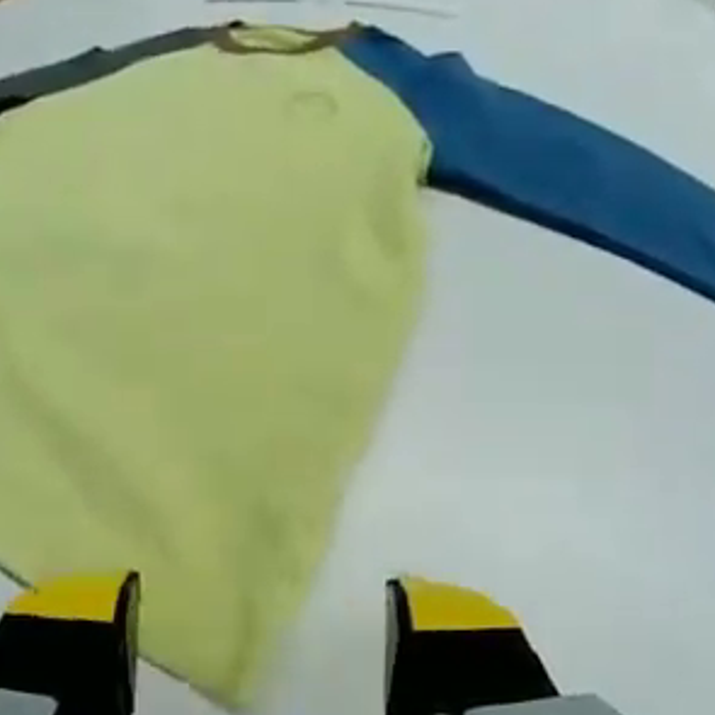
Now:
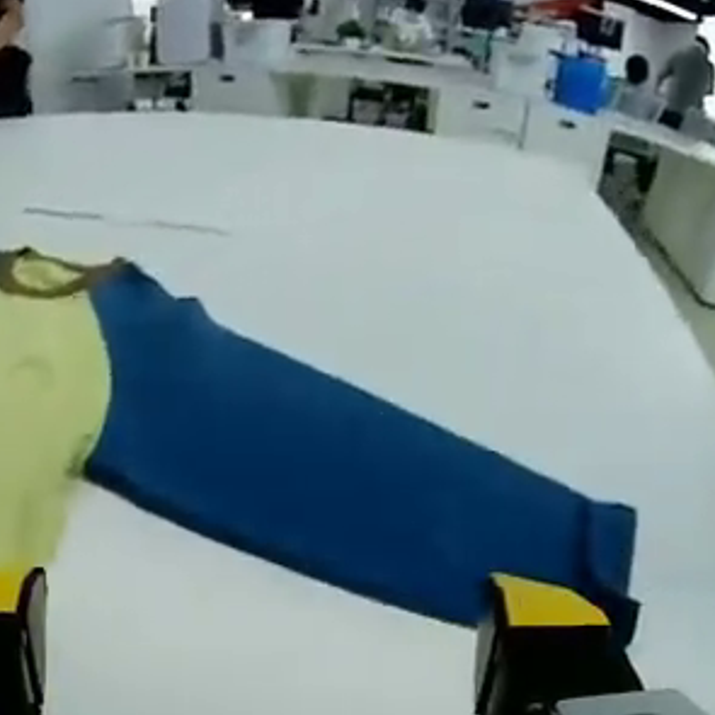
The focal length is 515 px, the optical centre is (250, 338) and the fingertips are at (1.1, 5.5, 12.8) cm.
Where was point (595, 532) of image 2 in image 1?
out of view
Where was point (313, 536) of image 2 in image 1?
[647, 242]
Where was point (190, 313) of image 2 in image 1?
[450, 67]
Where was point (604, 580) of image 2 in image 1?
out of view
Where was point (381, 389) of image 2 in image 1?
[638, 141]
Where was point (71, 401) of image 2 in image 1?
[377, 123]
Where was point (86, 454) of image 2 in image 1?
[425, 166]
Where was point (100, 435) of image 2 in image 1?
[432, 150]
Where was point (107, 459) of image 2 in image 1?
[454, 170]
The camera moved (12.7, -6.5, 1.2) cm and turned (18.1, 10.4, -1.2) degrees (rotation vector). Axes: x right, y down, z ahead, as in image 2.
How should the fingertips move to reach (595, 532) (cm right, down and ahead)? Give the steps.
In image 1: out of view, so can't triangulate
Depth by eye: about 19.9 cm
Right of the camera: about 17.0 cm
Down from the camera: about 9.6 cm
Offset = (right, down, depth) - fingertips = (17.0, 9.6, 19.9) - (1.1, 5.5, 12.8) = (15.9, 4.1, 7.1) cm
If I closed now, would that point be between the fingertips? no
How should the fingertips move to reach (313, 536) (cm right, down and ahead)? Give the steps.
In image 1: (647, 242)
Lens distortion: too large to triangulate
Depth by eye: about 21.7 cm
Right of the camera: about 2.8 cm
Down from the camera: about 8.9 cm
Offset = (right, down, depth) - fingertips = (2.8, 8.9, 21.7) - (1.1, 5.5, 12.8) = (1.7, 3.4, 8.9) cm
If I closed now, would that point be between the fingertips? no
